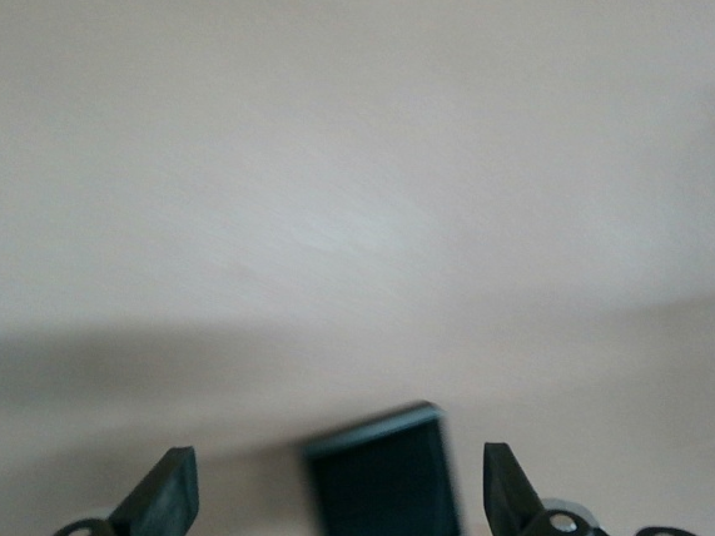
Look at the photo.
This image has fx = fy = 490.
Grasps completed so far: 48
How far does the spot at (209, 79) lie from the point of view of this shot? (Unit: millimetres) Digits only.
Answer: 233
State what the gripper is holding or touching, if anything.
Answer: Nothing that can be seen
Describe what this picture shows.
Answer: A blurry dark rectangular object sits at the bottom of the view between two black gripper fingers, against a plain pale surface with soft shadows.
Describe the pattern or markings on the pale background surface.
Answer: Plain, with soft shadows
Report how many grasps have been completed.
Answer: 48 grasps
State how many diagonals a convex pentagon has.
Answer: A convex pentagon has five diagonals.
